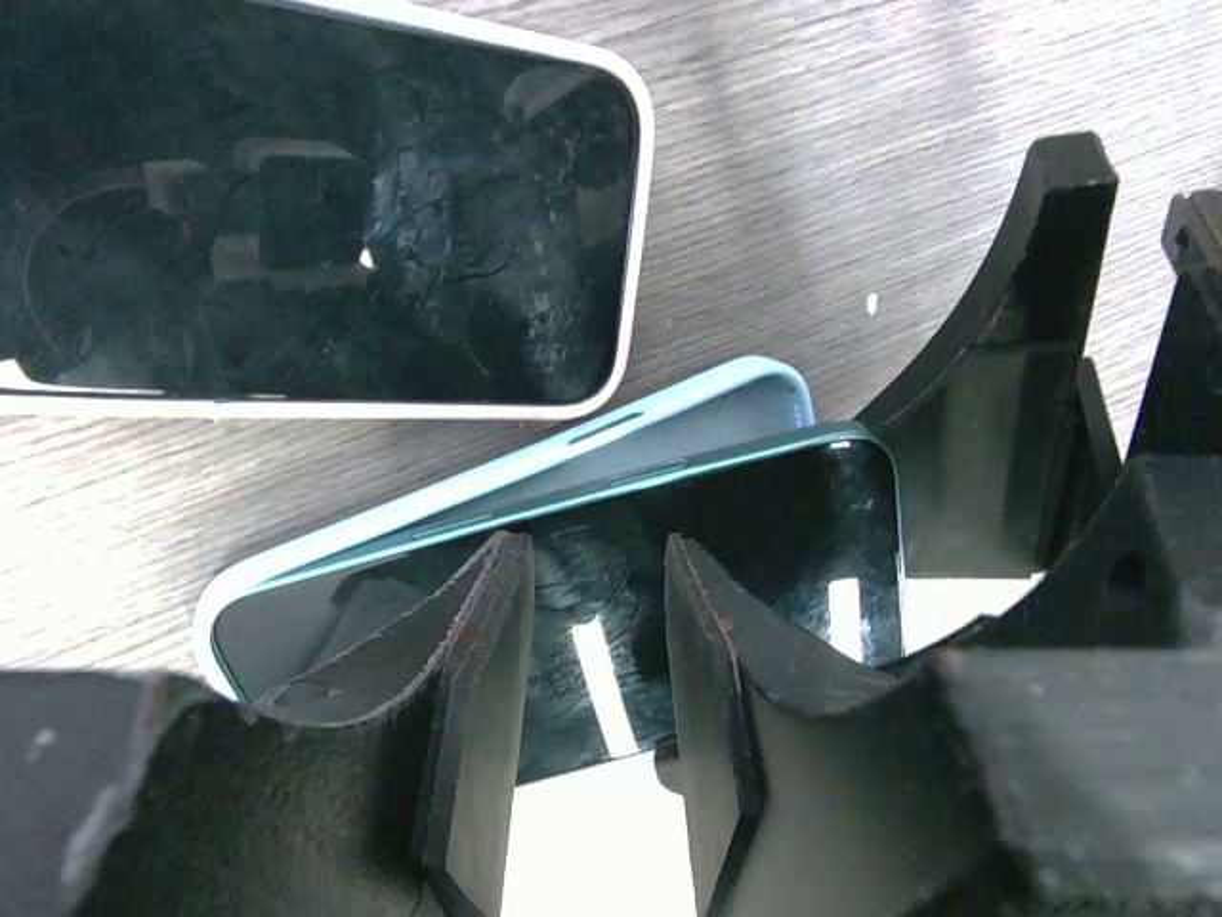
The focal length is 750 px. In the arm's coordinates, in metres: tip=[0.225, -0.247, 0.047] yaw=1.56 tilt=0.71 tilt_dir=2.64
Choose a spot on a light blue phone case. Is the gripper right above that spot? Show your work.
Light blue phone case: pixel (575, 449)
Spot straight below the gripper: (581, 540)
Gap right in the picture ≈ 0.008 m
Gap up in the picture ≈ 0.013 m
Picture right, in the arm's axes = (cos(yaw), sin(yaw)) = (cos(1.56), sin(1.56)) = (0.011, 1.000)
Picture up, in the arm's axes = (-sin(yaw), cos(yaw)) = (-1.000, 0.011)
Move = gap right * picture right + gap up * picture up = 0.008 * (0.011, 1.000) + 0.013 * (-1.000, 0.011) = (-0.013, 0.008) m
Goal = tip + move = (0.225, -0.247) + (-0.013, 0.008) = (0.212, -0.239) m
Distance to move = sqrt((-0.013)^2 + 0.008^2) = 0.015 m
Lined up (within 0.02 m)? 0.015 < 0.02, so yes
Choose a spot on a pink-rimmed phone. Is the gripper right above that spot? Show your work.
Pink-rimmed phone: pixel (323, 211)
Spot straight below the gripper: (581, 540)
Gap right in the picture ≈ -0.044 m
Gap up in the picture ≈ 0.065 m
Picture right, in the arm's axes = (cos(yaw), sin(yaw)) = (cos(1.56), sin(1.56)) = (0.011, 1.000)
Picture up, in the arm's axes = (-sin(yaw), cos(yaw)) = (-1.000, 0.011)
Move = gap right * picture right + gap up * picture up = -0.044 * (0.011, 1.000) + 0.065 * (-1.000, 0.011) = (-0.065, -0.043) m
Goal = tip + move = (0.225, -0.247) + (-0.065, -0.043) = (0.160, -0.290) m
Distance to move = sqrt((-0.065)^2 + (-0.043)^2) = 0.078 m
Lined up (within 0.02 m)? 0.078 >= 0.02, so no
